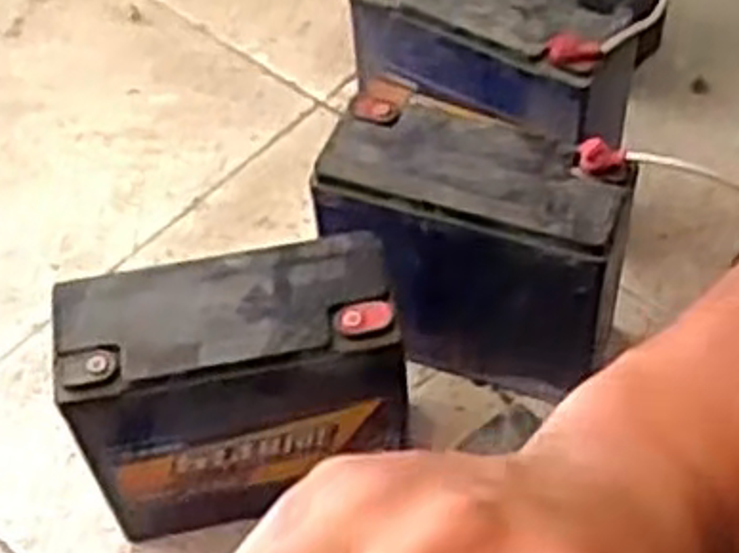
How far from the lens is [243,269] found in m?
0.681

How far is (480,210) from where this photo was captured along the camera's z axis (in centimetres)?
70.0

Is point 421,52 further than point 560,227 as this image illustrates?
Yes

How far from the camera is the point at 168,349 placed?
651 mm

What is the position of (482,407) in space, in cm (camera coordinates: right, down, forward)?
(7.5, 8.7, 81.7)

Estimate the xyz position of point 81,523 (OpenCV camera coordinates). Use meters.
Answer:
(-0.177, 0.153, 0.784)

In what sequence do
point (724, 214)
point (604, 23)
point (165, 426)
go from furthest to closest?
point (724, 214) > point (604, 23) > point (165, 426)

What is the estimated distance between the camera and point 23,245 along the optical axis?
3.055 ft

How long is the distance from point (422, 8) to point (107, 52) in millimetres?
344

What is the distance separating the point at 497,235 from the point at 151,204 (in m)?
0.345

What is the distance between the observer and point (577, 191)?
27.79 inches

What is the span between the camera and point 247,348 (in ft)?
2.132

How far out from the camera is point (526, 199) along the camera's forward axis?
2.315 ft

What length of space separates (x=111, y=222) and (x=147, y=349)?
12.11 inches

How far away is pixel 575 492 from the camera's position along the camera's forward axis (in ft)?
0.862

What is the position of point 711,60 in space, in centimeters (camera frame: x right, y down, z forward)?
(28.4, -18.0, 101.4)

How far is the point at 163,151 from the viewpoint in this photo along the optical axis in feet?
3.223

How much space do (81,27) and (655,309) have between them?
0.537 meters

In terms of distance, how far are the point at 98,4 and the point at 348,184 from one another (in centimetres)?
46.2

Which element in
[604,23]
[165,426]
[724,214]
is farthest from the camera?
[724,214]

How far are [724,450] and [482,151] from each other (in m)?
0.455

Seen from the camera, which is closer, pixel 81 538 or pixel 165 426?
pixel 165 426

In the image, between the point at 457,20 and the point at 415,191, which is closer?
the point at 415,191
